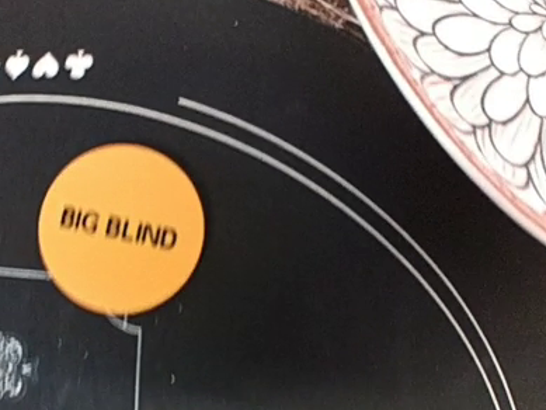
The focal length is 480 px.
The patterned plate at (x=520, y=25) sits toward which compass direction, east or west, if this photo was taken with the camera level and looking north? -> East
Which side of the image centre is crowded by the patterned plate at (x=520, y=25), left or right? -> Right
